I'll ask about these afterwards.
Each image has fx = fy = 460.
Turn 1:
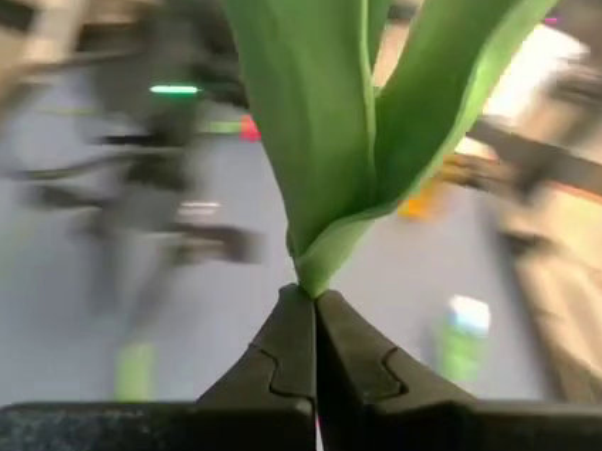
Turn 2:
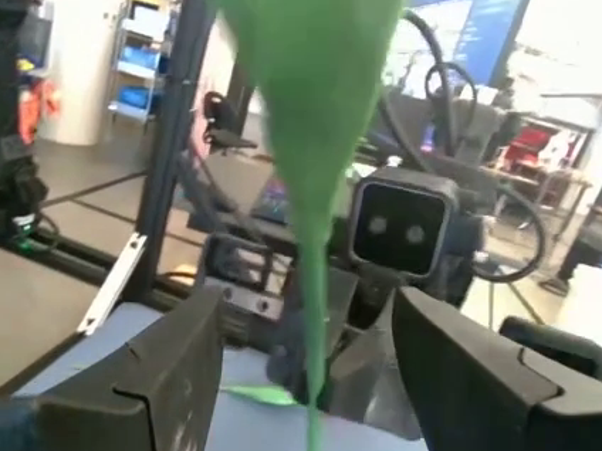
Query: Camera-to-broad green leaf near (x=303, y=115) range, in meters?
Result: 0.083 m.
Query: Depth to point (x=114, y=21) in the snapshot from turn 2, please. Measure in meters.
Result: 3.994 m.
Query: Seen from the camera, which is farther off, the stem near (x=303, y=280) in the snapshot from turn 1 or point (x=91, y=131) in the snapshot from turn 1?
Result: Point (x=91, y=131) in the snapshot from turn 1.
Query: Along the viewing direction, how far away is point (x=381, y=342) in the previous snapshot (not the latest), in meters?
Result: 0.076 m.
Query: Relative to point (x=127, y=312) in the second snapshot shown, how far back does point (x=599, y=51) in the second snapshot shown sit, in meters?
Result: 3.587 m.
